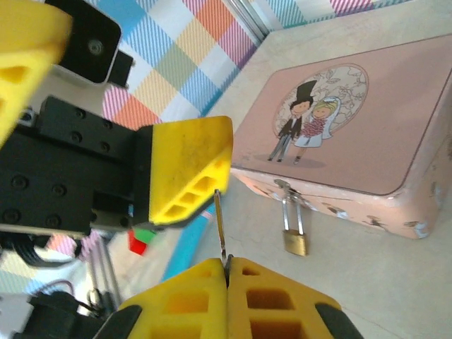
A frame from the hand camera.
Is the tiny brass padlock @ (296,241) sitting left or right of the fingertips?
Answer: right
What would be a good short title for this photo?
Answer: Robot gripper beside a locked keepsake box
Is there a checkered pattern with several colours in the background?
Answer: Yes, there is a multicoloured checkered pattern behind the robot parts.
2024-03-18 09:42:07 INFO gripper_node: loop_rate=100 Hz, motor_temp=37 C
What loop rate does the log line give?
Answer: 100 Hz
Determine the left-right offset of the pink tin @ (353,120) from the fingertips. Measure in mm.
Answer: right by 126 millimetres
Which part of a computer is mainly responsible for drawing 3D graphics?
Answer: The graphics card, or GPU
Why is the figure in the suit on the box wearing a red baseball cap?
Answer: The figure in the suit is actually wearing a black top hat, not a red baseball cap.
